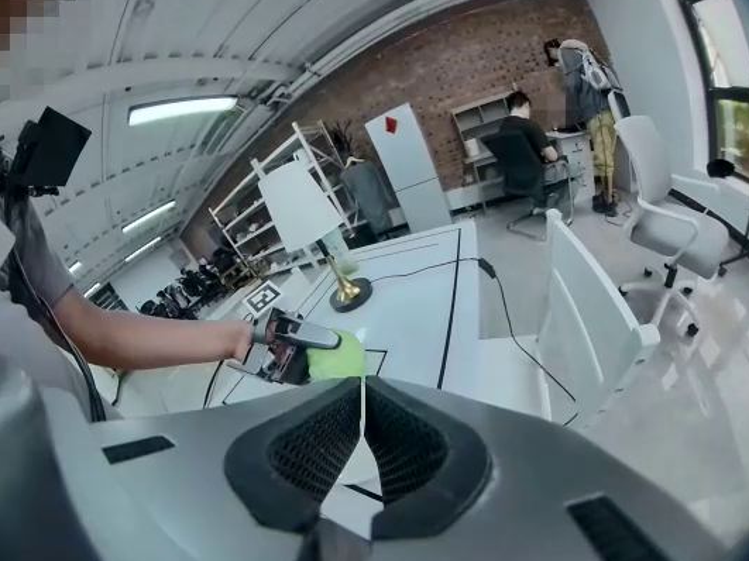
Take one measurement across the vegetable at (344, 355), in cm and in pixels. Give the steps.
Real span ≈ 8.4 cm
Edges: (308, 355), (365, 356)
Span in pixels = √((365 - 308)² + (356 - 355)²) = 57 px
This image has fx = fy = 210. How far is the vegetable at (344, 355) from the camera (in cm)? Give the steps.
Distance = focal length · real span / span in pixels = 210 · 8.4 / 57 = 30.9 cm
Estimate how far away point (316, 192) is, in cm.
44.9
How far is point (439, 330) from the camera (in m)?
0.366
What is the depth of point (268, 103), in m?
2.386
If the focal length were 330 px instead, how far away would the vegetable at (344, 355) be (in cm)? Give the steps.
Distance = focal length · real span / span in pixels = 330 · 8.4 / 57 = 48.6 cm
